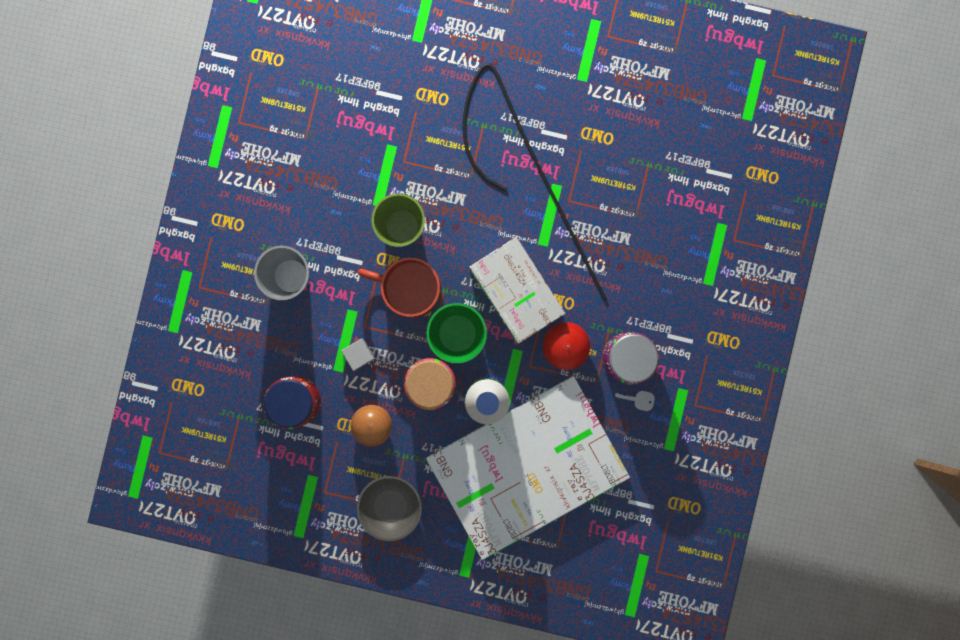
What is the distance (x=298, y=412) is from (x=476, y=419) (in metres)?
0.236

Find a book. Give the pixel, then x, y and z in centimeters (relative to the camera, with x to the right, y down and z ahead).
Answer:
[528, 468], at (6.6, 20.3, 217.1)

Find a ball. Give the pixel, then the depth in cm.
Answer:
[371,425], 214.3 cm

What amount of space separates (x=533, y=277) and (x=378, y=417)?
0.282 m

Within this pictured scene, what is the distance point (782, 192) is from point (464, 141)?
0.447 metres

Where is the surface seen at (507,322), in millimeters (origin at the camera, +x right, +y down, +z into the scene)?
(37, 3, 2132)

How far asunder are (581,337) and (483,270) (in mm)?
161

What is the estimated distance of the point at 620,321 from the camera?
2202 millimetres

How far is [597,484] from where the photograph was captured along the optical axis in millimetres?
2171

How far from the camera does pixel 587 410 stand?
217.2 centimetres

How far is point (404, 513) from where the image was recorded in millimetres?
2194

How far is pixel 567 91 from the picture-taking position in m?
2.207

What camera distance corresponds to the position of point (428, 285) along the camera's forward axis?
2199 mm

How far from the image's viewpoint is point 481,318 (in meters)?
2.122

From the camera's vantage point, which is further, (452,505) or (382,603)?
(382,603)

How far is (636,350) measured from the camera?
6.904 feet

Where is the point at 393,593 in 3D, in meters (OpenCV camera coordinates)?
(-0.120, 0.378, 2.197)

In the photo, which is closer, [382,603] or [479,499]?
[479,499]

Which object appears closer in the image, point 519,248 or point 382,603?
point 519,248
